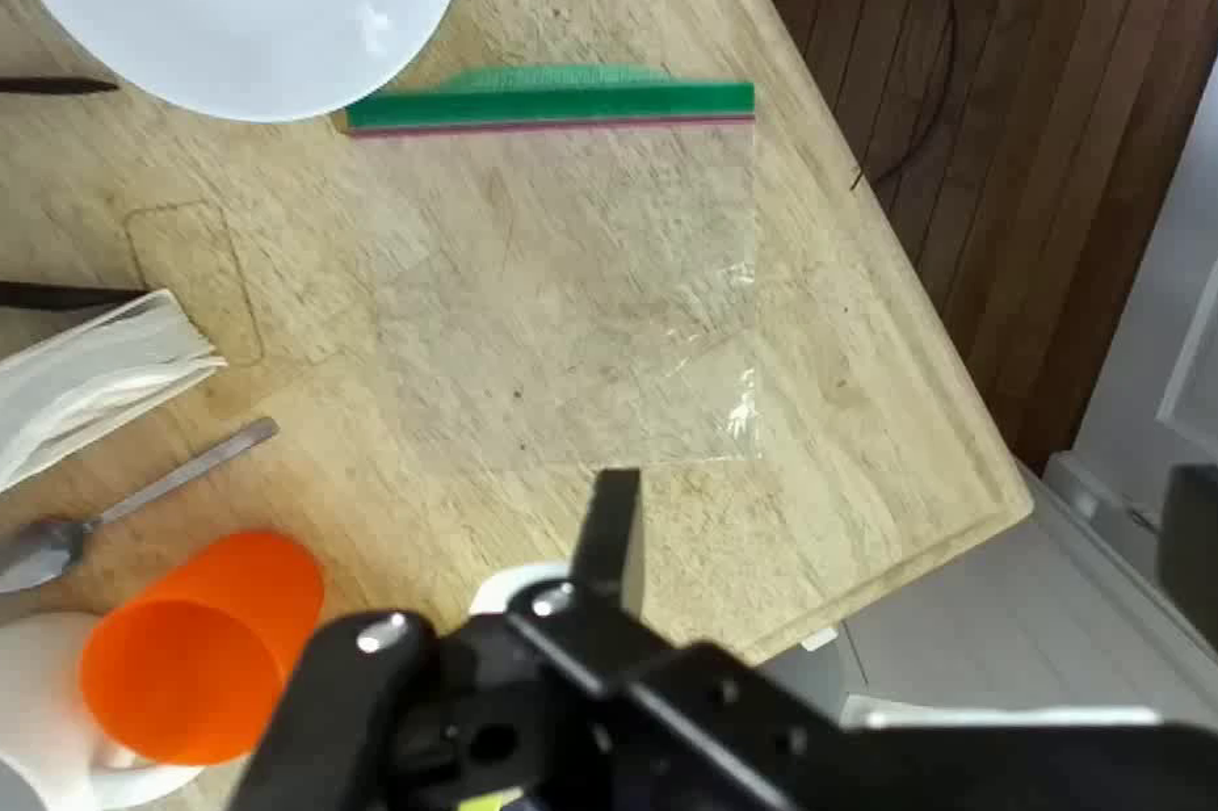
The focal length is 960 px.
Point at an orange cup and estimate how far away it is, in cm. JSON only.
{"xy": [190, 654], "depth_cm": 42.5}
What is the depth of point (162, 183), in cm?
39.8
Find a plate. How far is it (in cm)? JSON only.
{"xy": [260, 15], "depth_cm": 37.8}
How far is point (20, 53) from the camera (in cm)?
37.7
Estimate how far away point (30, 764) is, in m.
0.351
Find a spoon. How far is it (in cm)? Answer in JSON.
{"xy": [38, 553], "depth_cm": 42.9}
